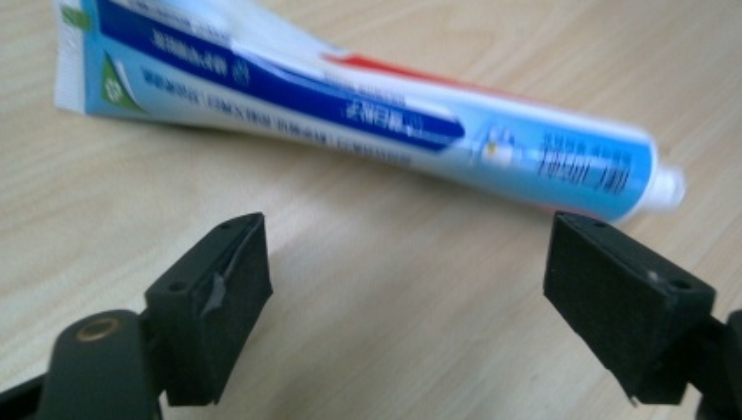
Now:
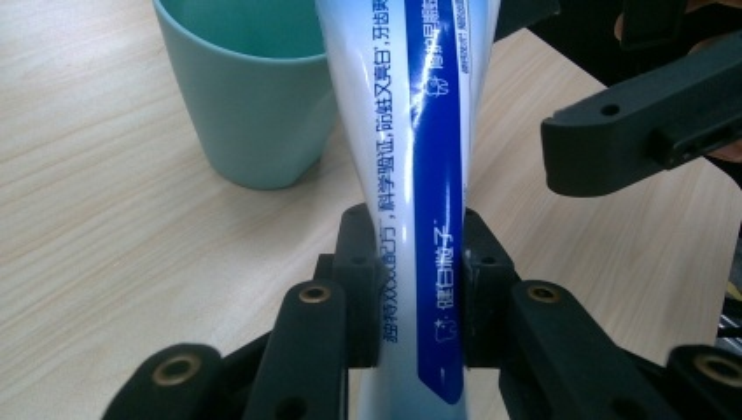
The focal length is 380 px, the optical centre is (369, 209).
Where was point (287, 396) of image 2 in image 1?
on the gripper
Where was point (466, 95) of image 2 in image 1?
moved
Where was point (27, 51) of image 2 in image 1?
out of view
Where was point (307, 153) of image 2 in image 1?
out of view
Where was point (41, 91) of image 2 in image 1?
out of view
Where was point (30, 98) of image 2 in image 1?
out of view
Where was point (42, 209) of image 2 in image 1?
out of view
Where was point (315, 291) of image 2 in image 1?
on the gripper
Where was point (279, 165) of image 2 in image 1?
out of view
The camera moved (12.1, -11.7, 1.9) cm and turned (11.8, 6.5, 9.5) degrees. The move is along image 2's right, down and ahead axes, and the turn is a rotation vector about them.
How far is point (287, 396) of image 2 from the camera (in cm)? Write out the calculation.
Same point in image 1: it moves with the camera, so can't triangulate
Depth ≈ 4.9 cm
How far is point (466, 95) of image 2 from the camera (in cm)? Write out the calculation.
Same point in image 1: it moved, so can't triangulate
Depth ≈ 8.2 cm
